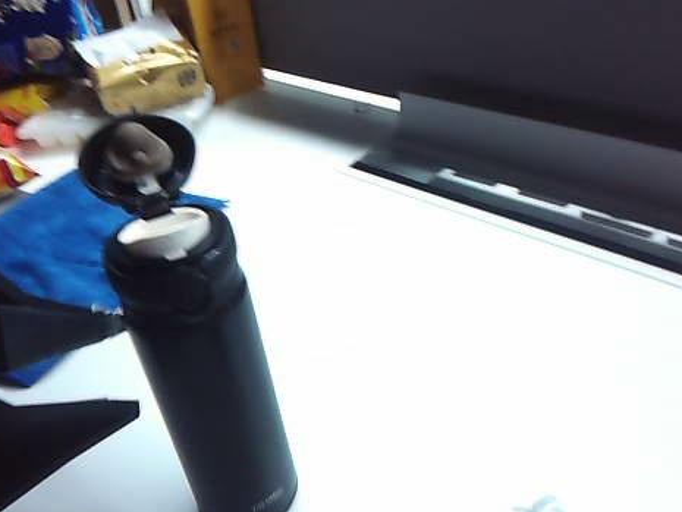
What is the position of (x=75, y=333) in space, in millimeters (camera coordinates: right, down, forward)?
(-145, 43, 360)

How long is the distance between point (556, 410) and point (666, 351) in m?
0.099

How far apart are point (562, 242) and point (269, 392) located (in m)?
0.340

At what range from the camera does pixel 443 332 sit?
0.523 m

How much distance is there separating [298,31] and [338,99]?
0.335ft

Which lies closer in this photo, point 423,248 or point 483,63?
point 423,248

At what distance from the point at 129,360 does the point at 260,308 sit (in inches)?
4.53

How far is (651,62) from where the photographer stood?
60.1cm

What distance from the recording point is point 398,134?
801mm

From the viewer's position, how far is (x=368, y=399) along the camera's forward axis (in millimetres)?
476

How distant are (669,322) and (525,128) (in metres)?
0.256

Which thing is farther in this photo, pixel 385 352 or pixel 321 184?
pixel 321 184

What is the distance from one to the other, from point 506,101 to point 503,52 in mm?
50

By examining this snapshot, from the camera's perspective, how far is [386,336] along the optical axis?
526 mm

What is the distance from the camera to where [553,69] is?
669 millimetres

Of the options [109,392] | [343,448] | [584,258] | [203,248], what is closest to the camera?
[203,248]

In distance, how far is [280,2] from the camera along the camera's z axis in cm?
88.8

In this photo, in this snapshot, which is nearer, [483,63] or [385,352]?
[385,352]

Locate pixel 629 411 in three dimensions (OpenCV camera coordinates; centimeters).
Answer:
(18.9, 10.2, 44.4)

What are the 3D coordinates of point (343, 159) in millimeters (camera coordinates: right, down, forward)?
(3, -112, 774)

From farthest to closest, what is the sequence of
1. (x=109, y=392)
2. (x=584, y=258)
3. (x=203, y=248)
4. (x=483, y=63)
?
1. (x=483, y=63)
2. (x=584, y=258)
3. (x=109, y=392)
4. (x=203, y=248)

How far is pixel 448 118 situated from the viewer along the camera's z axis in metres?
0.743

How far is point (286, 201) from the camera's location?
71.4cm
